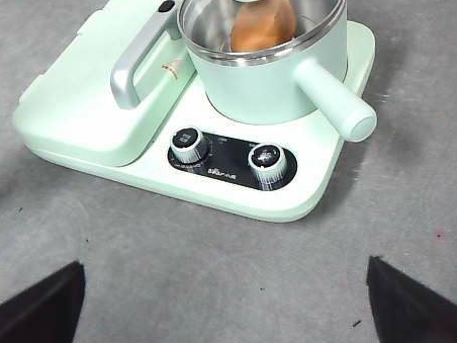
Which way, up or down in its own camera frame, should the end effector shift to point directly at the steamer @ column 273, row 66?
Up.
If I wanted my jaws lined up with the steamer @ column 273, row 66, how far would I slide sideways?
41 mm right.
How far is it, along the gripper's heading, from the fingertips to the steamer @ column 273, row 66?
Around 290 mm.
